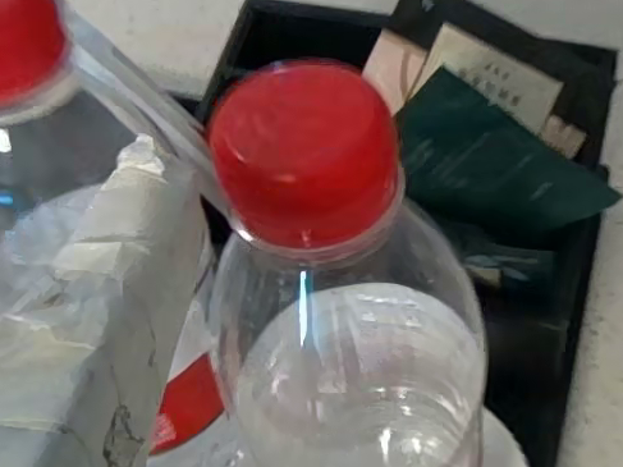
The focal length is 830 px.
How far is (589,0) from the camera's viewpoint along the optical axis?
0.448m

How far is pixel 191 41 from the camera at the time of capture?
1.484ft

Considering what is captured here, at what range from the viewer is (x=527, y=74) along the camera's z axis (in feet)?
1.005

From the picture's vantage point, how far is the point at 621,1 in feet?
1.457

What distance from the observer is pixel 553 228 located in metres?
0.300

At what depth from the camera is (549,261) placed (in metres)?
0.291

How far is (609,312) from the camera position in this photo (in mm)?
324

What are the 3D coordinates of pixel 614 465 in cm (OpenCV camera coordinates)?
(10.8, 8.4, 28.3)

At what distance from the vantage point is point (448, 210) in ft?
1.010

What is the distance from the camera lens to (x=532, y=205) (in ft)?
0.967

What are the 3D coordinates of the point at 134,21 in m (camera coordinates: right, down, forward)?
(-0.094, -0.114, 0.469)
